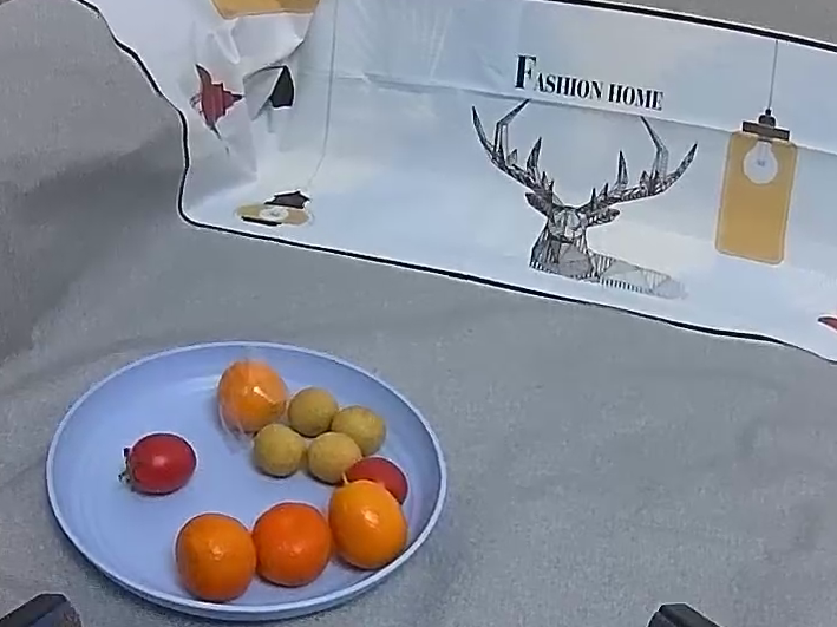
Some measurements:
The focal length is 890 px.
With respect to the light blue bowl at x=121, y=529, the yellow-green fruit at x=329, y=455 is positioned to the right in the frame.
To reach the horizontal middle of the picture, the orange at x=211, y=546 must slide right.
